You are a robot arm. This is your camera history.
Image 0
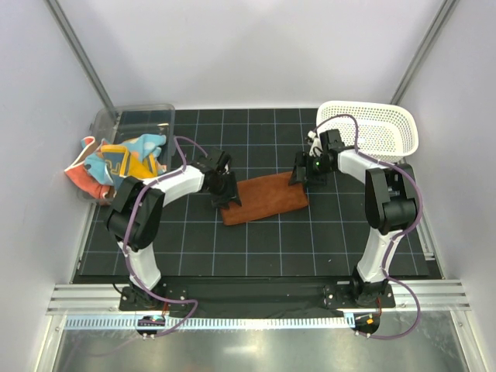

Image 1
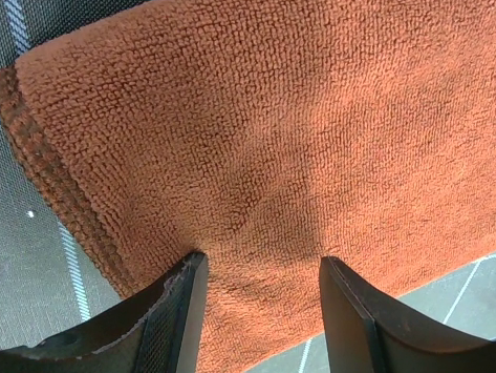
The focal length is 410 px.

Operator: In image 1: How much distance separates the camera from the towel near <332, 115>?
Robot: Depth: 12.2 cm.
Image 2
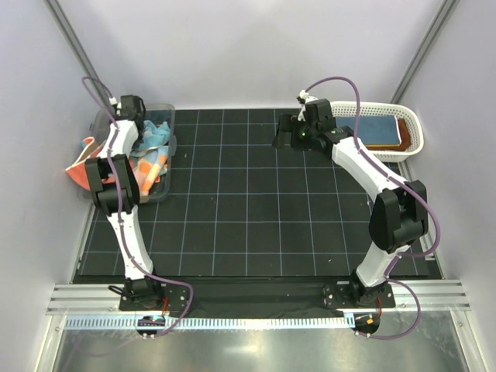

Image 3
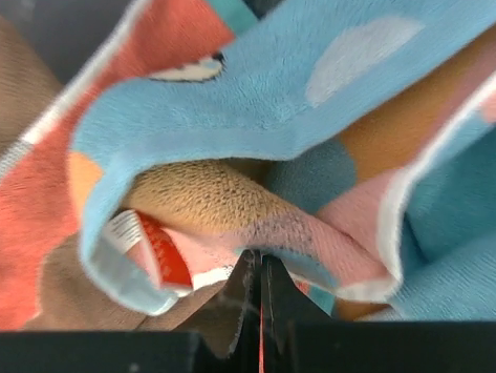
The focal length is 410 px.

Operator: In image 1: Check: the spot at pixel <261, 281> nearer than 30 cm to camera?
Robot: yes
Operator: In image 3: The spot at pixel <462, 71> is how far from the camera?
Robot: About 12.8 cm from the camera.
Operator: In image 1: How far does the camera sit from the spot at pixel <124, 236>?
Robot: Looks like 11.8 cm.
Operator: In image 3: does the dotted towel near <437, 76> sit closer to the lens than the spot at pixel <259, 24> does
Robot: yes
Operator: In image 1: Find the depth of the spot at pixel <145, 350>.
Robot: Looks like 7.9 cm.
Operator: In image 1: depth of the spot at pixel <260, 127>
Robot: Roughly 11.6 cm from the viewpoint.
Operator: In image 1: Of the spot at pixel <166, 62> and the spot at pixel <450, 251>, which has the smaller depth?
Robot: That's the spot at pixel <166, 62>.
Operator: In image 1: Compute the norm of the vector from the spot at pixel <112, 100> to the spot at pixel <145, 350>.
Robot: The distance is about 5.7 cm.
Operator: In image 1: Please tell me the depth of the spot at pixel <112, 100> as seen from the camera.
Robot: Around 10.0 cm.
